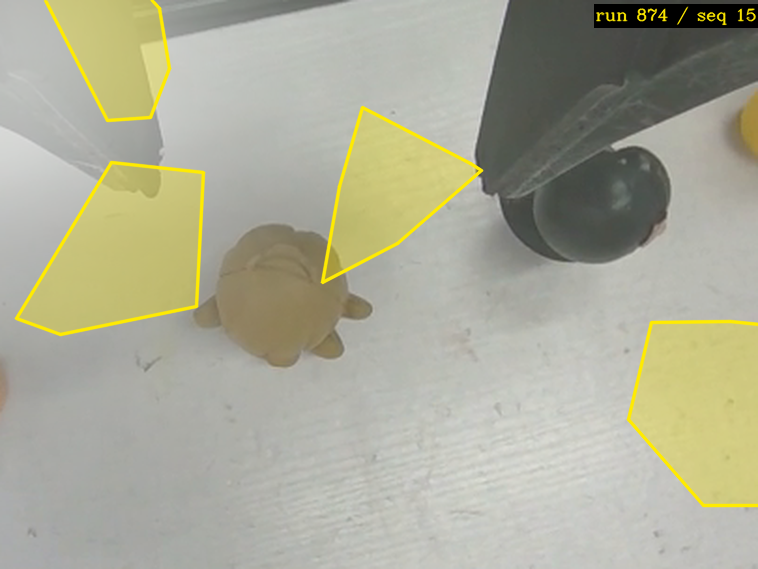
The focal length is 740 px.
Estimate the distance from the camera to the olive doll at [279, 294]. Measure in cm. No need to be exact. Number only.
19
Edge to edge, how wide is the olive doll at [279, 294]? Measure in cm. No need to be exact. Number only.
3
